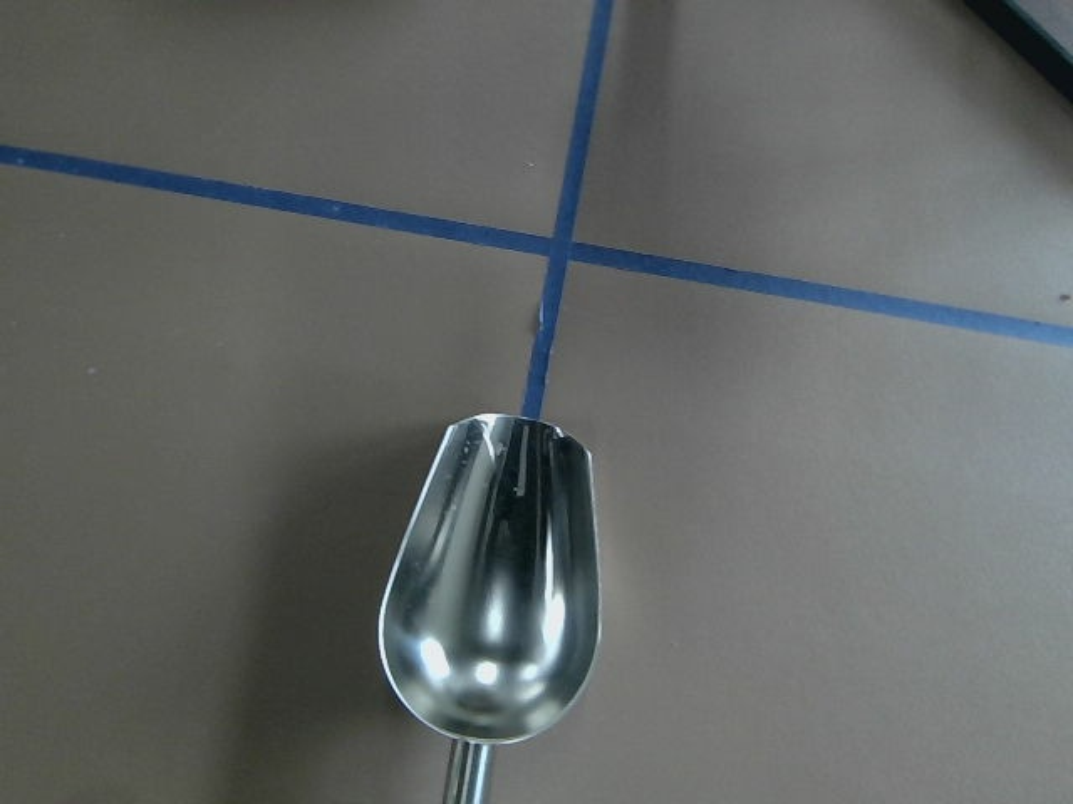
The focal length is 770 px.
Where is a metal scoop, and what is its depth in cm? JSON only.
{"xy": [490, 612], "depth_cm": 35.9}
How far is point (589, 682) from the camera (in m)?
0.39
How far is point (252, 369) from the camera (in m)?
0.40
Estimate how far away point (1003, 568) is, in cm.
39.1
